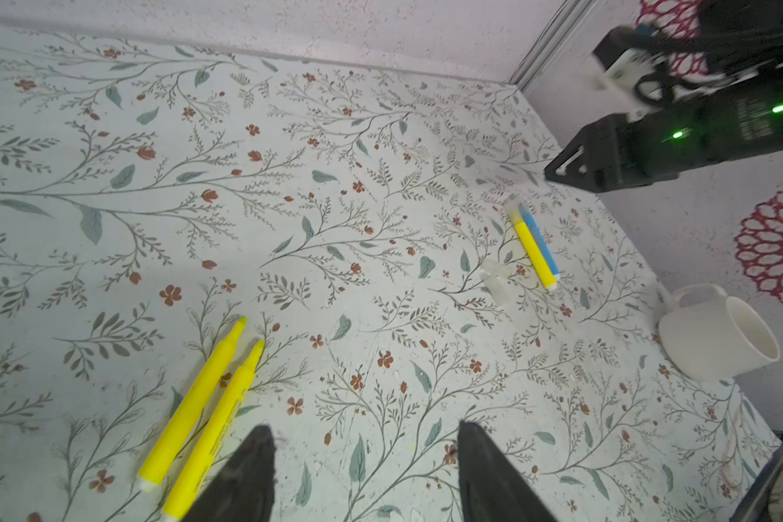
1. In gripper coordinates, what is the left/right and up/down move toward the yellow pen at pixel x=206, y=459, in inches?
It's 4.4 in to the left and 5.2 in down in the gripper's frame.
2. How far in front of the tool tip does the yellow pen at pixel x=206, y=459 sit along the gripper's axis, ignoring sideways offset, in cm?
Looks like 8.1 cm.
